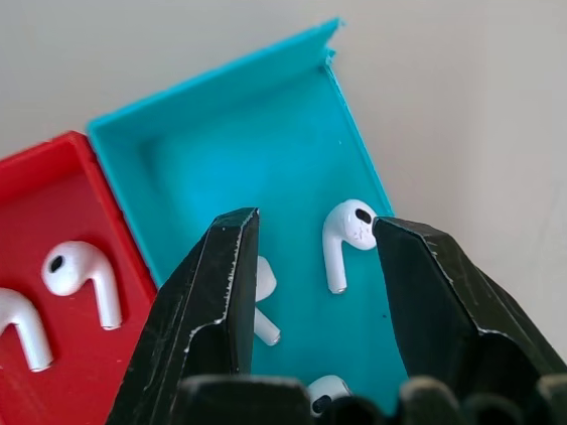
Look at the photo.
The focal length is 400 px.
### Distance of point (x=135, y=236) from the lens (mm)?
118 millimeters

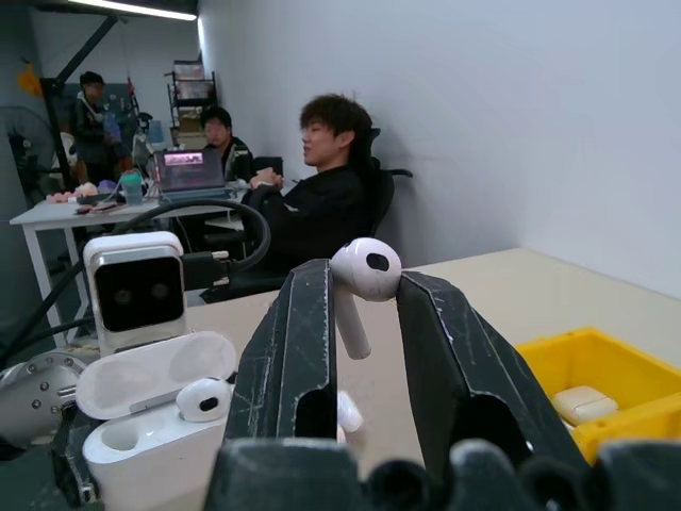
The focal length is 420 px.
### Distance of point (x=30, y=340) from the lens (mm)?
250 millimeters

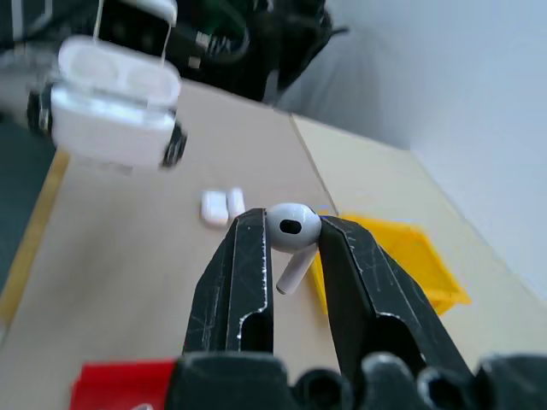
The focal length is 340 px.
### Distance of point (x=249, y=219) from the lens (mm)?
87 millimeters

